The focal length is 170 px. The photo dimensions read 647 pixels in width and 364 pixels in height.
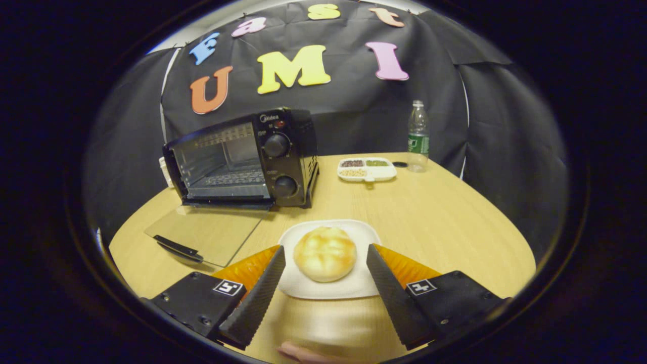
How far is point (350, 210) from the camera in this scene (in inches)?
11.91

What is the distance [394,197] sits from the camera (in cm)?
32.0

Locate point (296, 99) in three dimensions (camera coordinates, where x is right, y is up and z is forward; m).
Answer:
(-0.127, 0.444, 0.638)

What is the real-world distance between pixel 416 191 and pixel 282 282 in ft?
1.10

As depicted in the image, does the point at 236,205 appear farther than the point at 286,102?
No

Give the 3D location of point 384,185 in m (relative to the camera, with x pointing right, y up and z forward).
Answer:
(0.147, -0.001, 0.379)

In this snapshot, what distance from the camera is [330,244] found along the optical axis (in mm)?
169

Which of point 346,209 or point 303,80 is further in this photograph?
point 303,80

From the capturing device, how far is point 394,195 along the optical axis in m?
0.33

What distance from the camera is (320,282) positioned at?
15.5cm

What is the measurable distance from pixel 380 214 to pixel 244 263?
0.24 meters

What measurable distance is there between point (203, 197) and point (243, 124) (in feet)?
0.82

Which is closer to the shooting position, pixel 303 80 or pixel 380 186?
pixel 380 186

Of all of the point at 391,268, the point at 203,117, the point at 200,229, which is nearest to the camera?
the point at 391,268

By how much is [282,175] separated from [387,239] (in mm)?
212

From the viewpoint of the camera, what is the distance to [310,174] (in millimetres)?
354

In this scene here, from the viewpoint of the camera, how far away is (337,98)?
0.63 m

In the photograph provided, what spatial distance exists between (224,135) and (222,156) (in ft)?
0.71

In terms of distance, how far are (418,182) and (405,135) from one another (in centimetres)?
43.7

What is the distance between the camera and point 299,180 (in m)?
0.28

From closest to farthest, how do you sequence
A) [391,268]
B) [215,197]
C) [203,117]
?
[391,268]
[215,197]
[203,117]

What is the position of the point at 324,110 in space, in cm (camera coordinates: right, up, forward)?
(0.1, 38.0, 65.6)

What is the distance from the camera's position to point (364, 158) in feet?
1.70
